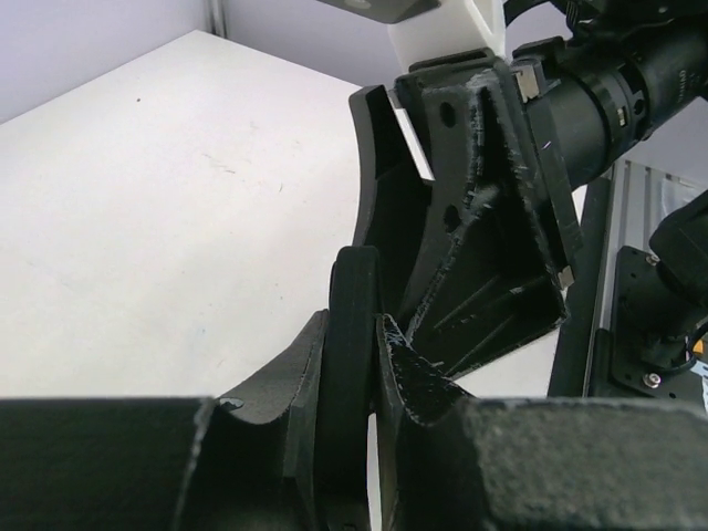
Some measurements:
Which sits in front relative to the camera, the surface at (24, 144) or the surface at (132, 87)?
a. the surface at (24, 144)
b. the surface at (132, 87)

a

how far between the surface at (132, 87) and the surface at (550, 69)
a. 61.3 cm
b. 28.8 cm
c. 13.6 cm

a

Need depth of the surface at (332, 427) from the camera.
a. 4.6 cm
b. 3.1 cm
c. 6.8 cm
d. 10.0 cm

d

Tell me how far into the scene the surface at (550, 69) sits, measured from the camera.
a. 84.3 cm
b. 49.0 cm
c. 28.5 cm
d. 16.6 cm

d

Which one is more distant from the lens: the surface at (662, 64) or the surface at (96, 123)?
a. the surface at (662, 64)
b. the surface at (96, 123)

b

